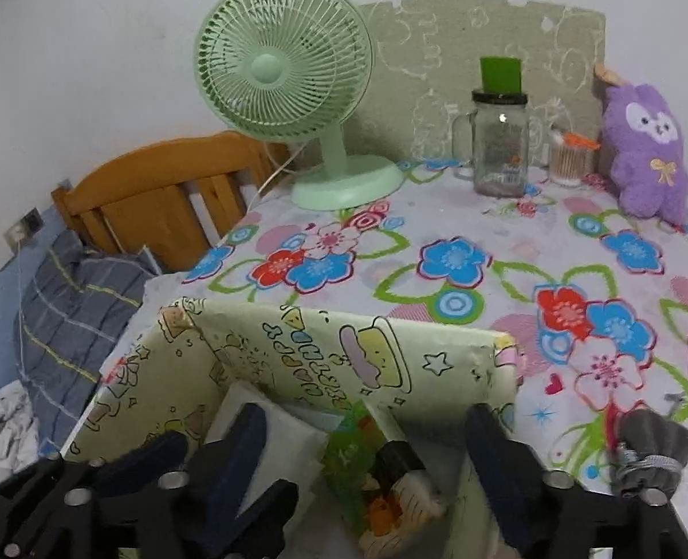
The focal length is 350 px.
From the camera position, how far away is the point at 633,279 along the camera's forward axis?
267mm

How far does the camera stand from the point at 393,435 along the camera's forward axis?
0.156m

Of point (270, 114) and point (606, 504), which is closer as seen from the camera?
point (606, 504)

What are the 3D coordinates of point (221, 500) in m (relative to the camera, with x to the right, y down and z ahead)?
(-0.029, 0.050, 0.066)

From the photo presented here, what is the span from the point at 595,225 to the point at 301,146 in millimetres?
514

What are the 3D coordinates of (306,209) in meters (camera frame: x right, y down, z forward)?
(-0.054, -0.100, 0.500)

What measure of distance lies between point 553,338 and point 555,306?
0.130 feet

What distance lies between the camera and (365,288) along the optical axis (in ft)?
1.098

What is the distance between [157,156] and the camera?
0.702 meters

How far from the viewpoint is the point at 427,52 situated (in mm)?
459

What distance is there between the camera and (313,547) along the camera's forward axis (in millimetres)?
153

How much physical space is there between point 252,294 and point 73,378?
65.8 centimetres

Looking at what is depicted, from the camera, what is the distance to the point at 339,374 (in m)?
0.183

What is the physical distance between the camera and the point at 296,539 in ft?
0.518

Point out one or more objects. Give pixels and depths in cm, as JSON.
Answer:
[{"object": "towel", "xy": [282, 442], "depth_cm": 17.0}, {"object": "grey pouch", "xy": [648, 453], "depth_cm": 12.1}]

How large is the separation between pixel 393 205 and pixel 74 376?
2.648ft

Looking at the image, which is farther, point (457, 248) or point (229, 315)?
point (457, 248)

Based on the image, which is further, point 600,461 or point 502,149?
point 502,149
